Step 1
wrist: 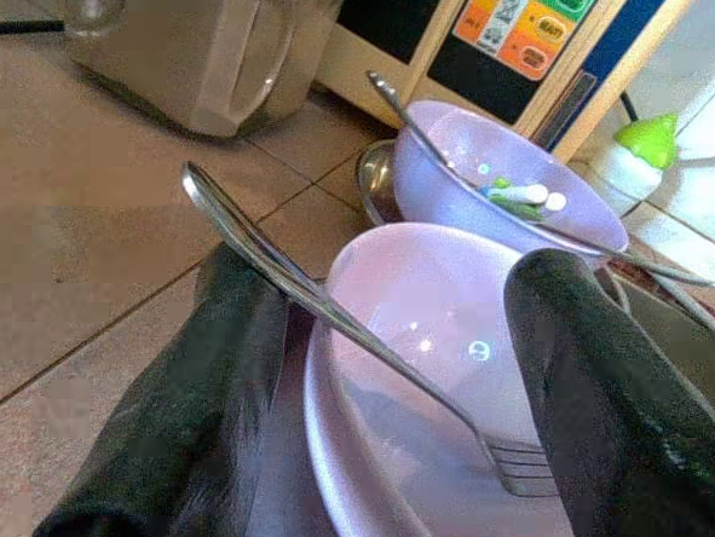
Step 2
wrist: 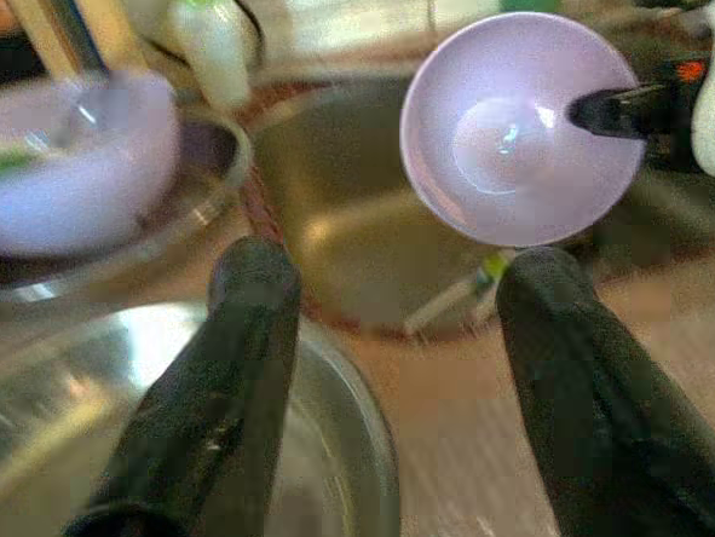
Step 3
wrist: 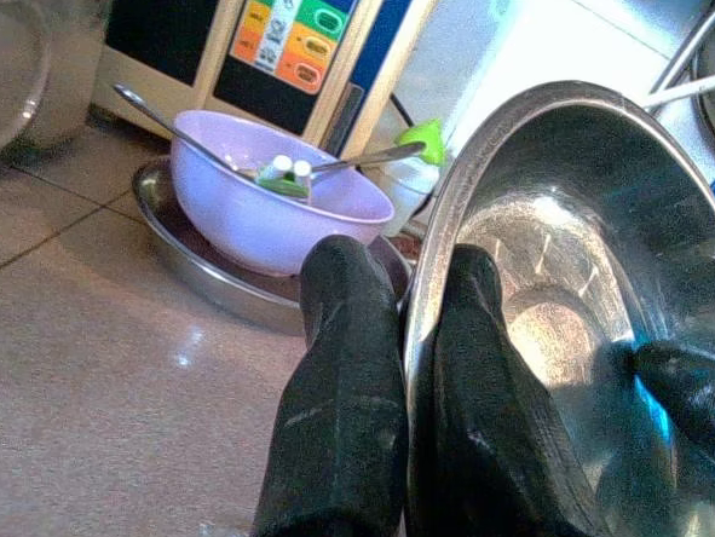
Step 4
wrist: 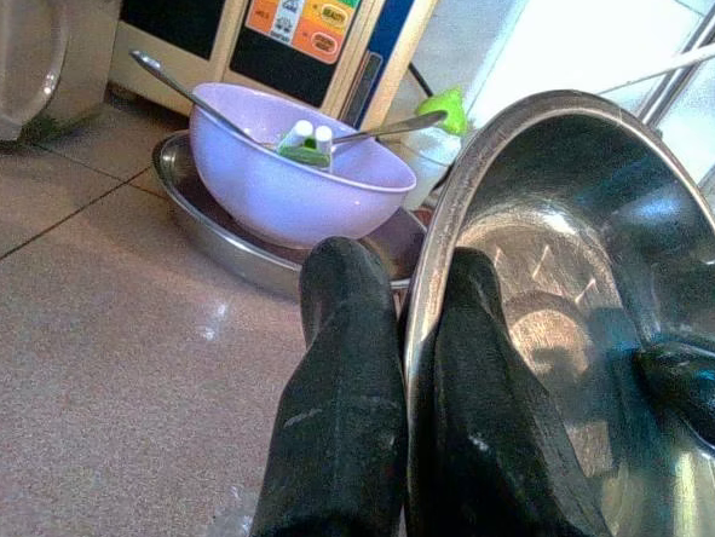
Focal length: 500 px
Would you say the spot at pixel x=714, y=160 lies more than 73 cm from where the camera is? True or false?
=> false
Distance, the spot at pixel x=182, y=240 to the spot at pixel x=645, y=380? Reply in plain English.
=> About 22.1 cm apart.
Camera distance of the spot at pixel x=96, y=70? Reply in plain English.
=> Its depth is about 28.5 cm.
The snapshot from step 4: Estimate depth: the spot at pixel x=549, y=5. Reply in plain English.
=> 46.6 cm.
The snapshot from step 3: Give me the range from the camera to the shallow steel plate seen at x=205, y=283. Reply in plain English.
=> 23.8 cm or so.
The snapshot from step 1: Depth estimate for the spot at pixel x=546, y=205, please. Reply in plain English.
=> Roughly 18.2 cm.
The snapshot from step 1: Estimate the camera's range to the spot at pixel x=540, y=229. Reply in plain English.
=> Roughly 22.4 cm from the viewpoint.
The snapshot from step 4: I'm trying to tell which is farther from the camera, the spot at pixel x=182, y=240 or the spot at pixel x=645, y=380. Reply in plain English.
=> Looks like the spot at pixel x=182, y=240.
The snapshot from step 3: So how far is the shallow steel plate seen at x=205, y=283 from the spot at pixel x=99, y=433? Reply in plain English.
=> That's roughly 8.7 cm.
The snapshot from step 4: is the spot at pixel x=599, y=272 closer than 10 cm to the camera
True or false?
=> false
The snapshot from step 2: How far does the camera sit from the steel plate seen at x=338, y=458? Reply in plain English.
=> Somewhere near 15.7 cm.
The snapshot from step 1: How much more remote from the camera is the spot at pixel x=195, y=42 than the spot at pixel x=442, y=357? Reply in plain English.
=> About 4.5 cm further away.
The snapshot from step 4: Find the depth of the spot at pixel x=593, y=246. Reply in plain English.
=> The spot at pixel x=593, y=246 sits about 17.4 cm away.
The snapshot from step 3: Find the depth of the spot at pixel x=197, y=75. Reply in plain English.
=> Looks like 33.8 cm.
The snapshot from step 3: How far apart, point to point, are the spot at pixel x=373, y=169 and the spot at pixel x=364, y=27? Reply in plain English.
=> I get 14.0 cm.
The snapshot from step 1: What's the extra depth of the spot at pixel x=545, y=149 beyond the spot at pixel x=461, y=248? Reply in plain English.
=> The spot at pixel x=545, y=149 is 14.1 cm farther back.
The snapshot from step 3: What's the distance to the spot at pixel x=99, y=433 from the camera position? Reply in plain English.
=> 16.7 cm or so.
